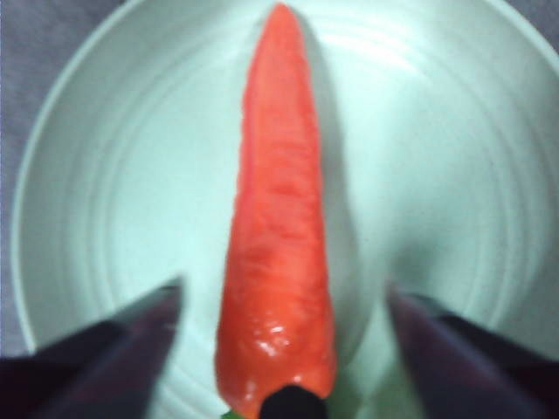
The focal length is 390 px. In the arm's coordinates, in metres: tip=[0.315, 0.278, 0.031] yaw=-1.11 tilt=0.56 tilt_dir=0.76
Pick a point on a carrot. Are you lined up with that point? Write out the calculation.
Carrot: pixel (279, 244)
Where the gripper would land: (286, 284)
Gap right in the image ≈ 0.000 m
Gap up in the image ≈ 0.012 m
Image right, in the arm's axes = (cos(yaw), sin(yaw)) = (cos(-1.11), sin(-1.11)) = (0.445, -0.896)
Image up, in the arm's axes = (-sin(yaw), cos(yaw)) = (0.896, 0.445)
Move = gap right * image right + gap up * image up = 0.000 * (0.445, -0.896) + 0.012 * (0.896, 0.445) = (0.011, 0.005) m
Goal = tip + move = (0.315, 0.278) + (0.011, 0.005) = (0.326, 0.283) m
Distance to move = sqrt(0.011^2 + 0.005^2) = 0.012 m
Lined up (within 0.02 m)? 0.012 < 0.02, so yes
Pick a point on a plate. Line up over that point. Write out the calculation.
Plate: pixel (438, 131)
Where the gripper would land: (286, 284)
Gap right in the image ≈ 0.053 m
Gap up in the image ≈ 0.055 m
Image right, in the arm's axes = (cos(yaw), sin(yaw)) = (cos(-1.11), sin(-1.11)) = (0.445, -0.896)
Image up, in the arm's axes = (-sin(yaw), cos(yaw)) = (0.896, 0.445)
Move = gap right * image right + gap up * image up = 0.053 * (0.445, -0.896) + 0.055 * (0.896, 0.445) = (0.073, -0.023) m
Goal = tip + move = (0.315, 0.278) + (0.073, -0.023) = (0.388, 0.255) m
Distance to move = sqrt(0.073^2 + (-0.023)^2) = 0.077 m
Lined up before the move (within 0.02 m)? 0.077 >= 0.02, so no
